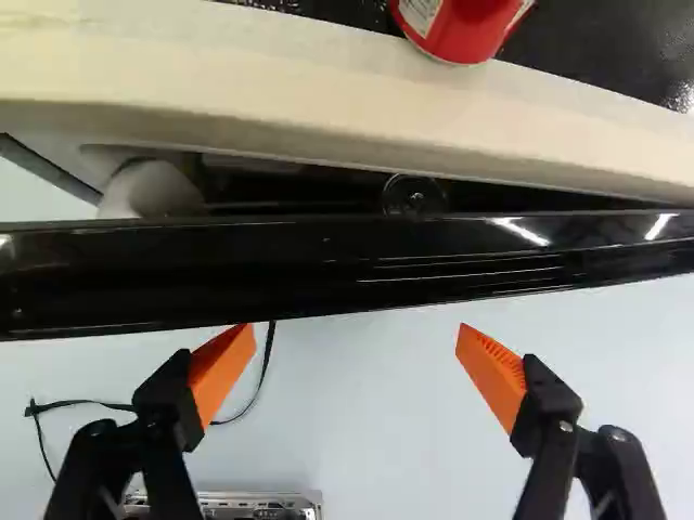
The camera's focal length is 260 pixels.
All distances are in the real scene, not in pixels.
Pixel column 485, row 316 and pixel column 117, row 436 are 111.0 cm apart.
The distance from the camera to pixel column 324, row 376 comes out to 85.8 cm.
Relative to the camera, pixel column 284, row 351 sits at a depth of 83.4 cm.
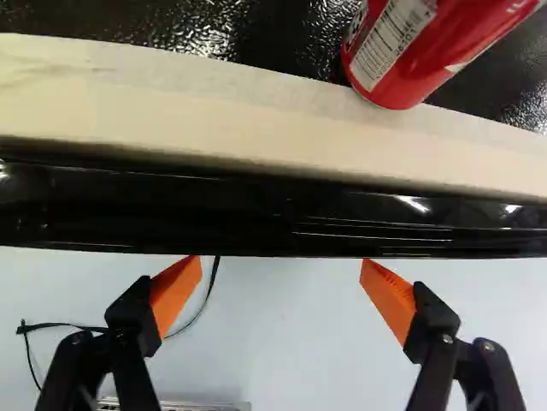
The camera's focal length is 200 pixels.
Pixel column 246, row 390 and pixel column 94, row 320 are 61.6 cm apart.
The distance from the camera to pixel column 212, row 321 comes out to 79.4 cm.
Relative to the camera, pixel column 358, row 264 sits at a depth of 99.0 cm.
